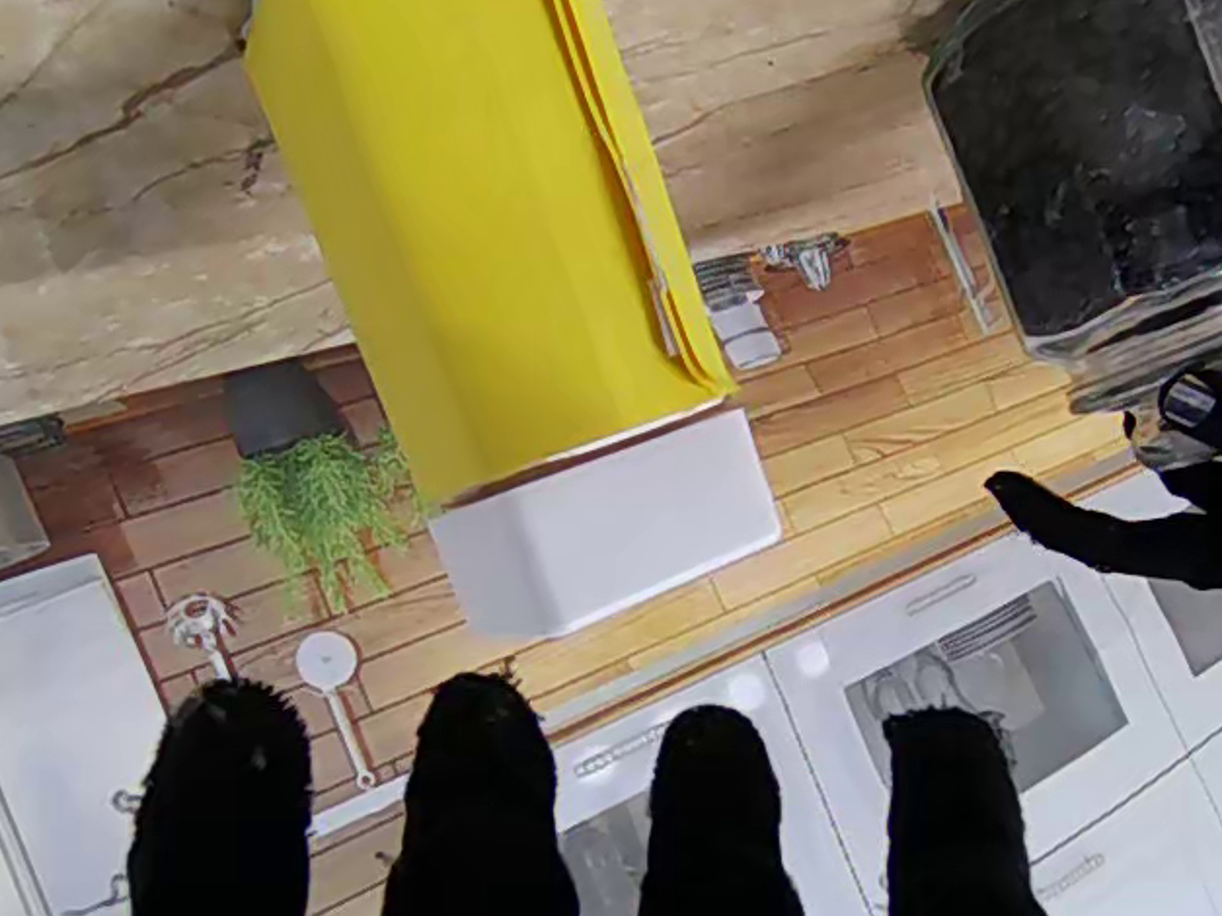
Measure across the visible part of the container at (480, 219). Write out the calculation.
Real size ≈ 7.1 cm
Edges: (340, 298), (666, 186)
Apparent size = √((666 − 340)² + (298 − 186)²) = 345 px
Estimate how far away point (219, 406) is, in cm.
57.9
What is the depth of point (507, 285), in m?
0.200
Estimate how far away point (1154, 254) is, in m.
0.354
